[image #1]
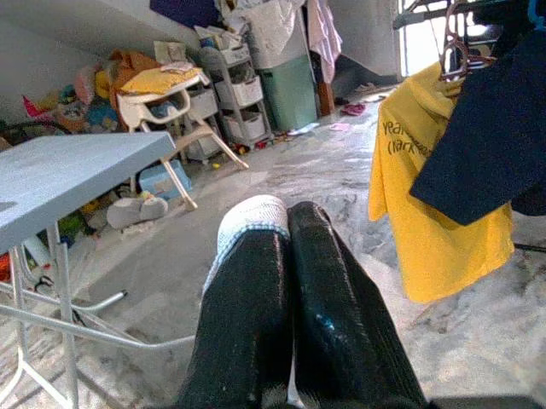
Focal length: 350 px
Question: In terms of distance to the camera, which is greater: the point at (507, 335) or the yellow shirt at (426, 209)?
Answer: The point at (507, 335)

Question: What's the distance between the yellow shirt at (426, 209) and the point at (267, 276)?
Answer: 0.730m

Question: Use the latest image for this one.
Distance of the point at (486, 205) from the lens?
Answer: 0.651m

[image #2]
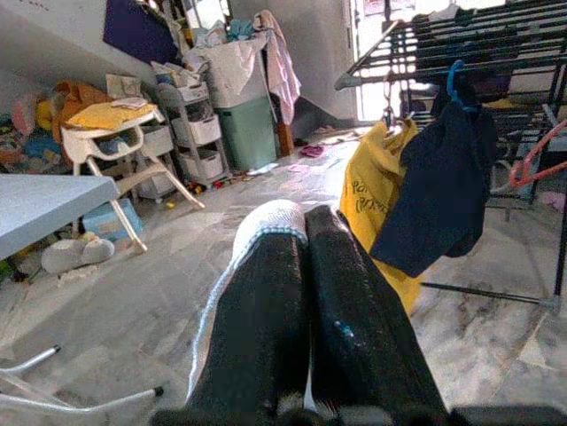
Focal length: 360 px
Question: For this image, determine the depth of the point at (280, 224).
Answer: 0.071m

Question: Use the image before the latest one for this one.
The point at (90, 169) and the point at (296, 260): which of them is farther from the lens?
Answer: The point at (90, 169)

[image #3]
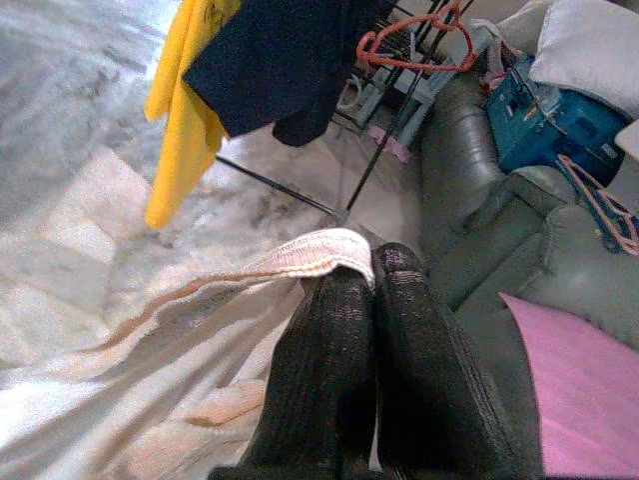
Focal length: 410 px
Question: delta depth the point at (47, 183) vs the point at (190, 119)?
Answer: 0.233m

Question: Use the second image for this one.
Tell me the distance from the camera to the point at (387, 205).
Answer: 0.756m

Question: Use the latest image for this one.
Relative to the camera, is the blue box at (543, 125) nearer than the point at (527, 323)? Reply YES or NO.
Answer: NO

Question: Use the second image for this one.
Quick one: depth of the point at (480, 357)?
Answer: 1.014m

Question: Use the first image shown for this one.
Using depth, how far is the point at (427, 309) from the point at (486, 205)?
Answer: 0.505m

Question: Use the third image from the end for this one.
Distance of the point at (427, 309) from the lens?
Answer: 1.035m

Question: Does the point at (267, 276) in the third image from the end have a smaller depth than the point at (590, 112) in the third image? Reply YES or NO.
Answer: YES

